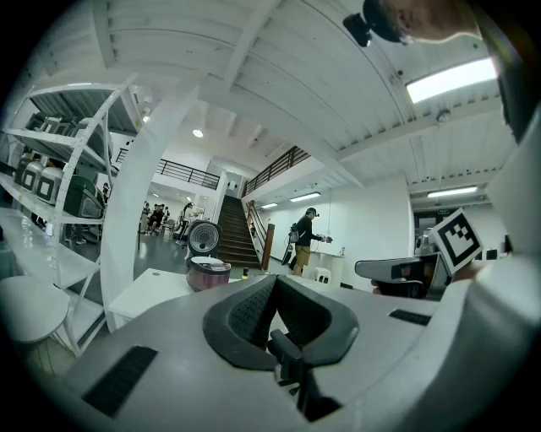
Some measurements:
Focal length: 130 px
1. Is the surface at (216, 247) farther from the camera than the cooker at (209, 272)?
yes
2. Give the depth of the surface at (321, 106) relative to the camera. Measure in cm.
It's 128.5cm away.
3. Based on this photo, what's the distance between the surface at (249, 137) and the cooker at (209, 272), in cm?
~666.1cm
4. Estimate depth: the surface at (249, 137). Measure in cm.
572.2cm, roughly.
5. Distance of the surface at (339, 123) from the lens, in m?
Depth: 1.476m.
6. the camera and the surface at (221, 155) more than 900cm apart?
no
